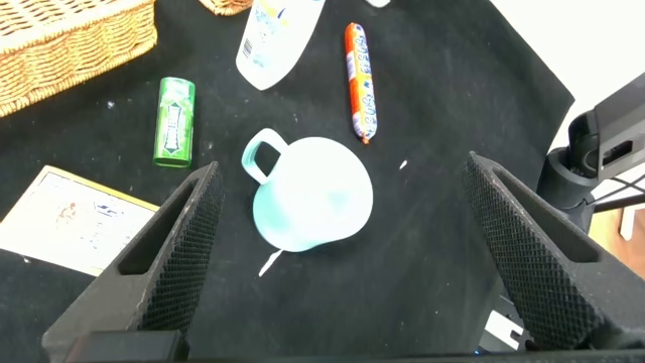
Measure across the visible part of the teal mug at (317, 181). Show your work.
Real size ~ 9.7 cm
Opposite edges: (255, 196), (366, 171)
Apparent size = sqrt((366 - 255)**2 + (196 - 171)**2) = 114 px
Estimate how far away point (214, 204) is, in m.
0.107
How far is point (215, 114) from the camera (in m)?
0.321
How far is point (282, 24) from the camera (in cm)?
28.1
